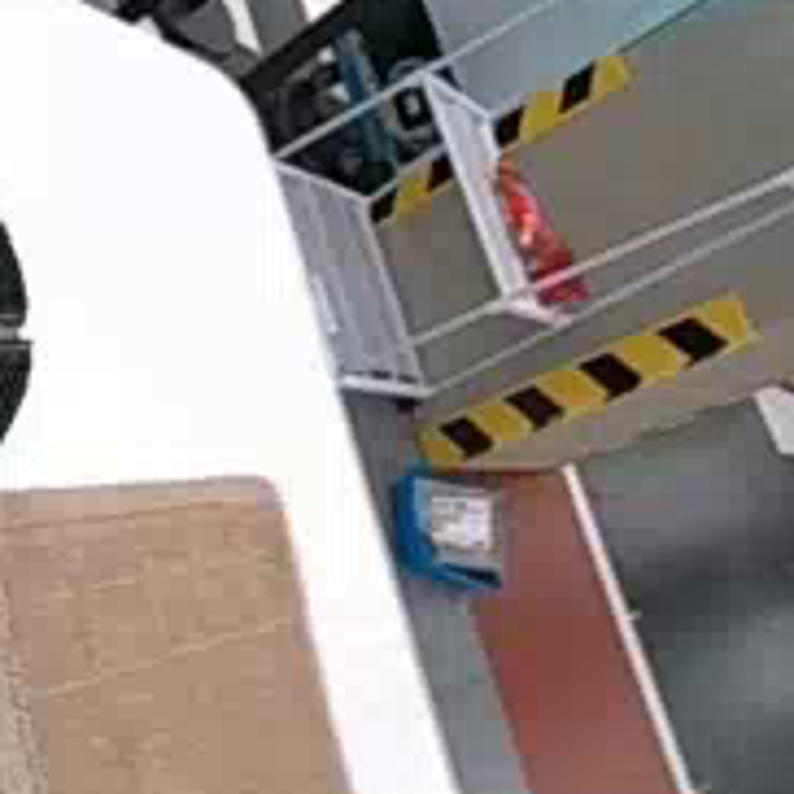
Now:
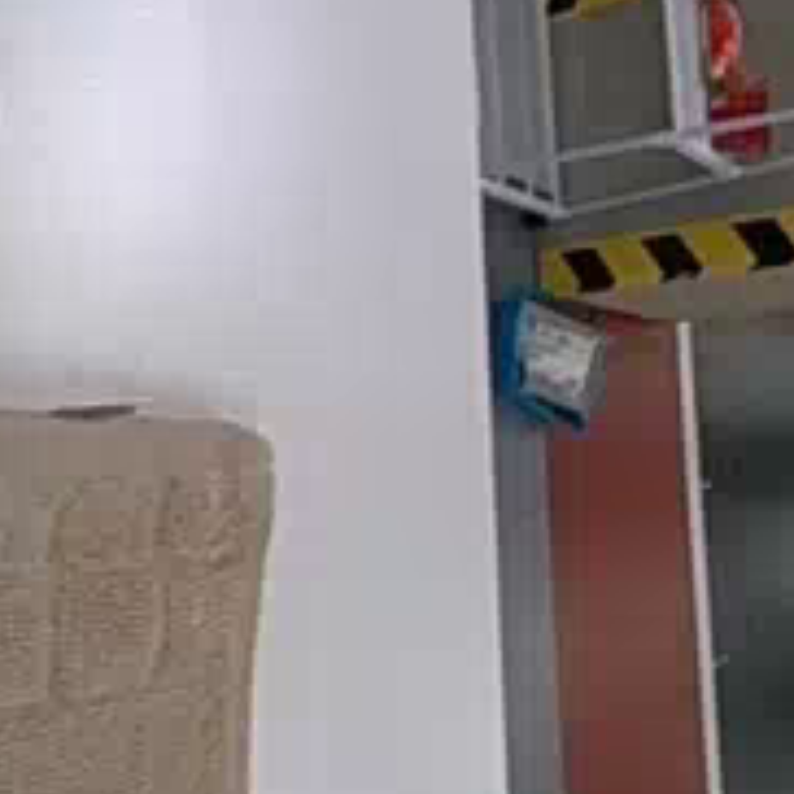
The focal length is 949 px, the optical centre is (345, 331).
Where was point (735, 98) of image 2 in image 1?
[546, 258]
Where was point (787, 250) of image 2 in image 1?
[630, 378]
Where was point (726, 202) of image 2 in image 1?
[566, 348]
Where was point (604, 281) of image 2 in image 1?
[483, 443]
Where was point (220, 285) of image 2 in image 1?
[151, 468]
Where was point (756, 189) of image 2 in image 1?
[587, 331]
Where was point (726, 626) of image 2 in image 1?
[695, 752]
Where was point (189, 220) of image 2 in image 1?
[120, 426]
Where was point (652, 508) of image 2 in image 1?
[590, 650]
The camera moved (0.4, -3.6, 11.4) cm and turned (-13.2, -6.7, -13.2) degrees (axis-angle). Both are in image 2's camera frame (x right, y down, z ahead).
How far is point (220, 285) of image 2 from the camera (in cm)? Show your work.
In image 1: (151, 468)
Lens distortion: small
Corrected for the turn = (151, 468) rotated by (13.2, 6.7, 13.2) degrees = (264, 215)
Disparity in y = 215 − 285 = -70 px
Pixels from centre = 215 − 331 = -116 px
Depth = (focal length × move down − pixels from centre × move ahead) / disparity = (949 × (-3.6) − (-116) × 11.4) / (-70) = (-3416.4 − (-1322.4)) / (-70) = -2094 / (-70) = 29.9 cm
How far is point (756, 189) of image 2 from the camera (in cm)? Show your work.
In image 1: (587, 331)
Lens distortion: small
Corrected for the turn = (587, 331) rotated by (13.2, 6.7, 13.2) degrees = (734, 179)
Disparity in x = 734 − 756 = -22 px
Pixels from centre = 734 − 345 = 389 px
Depth = (focal length × move right − pixels from centre × move ahead) / disparity = (949 × 0.4 − 389 × 11.4) / (-22) = (379.6 − 4434.6) / (-22) = -4055 / (-22) = 184.3 cm
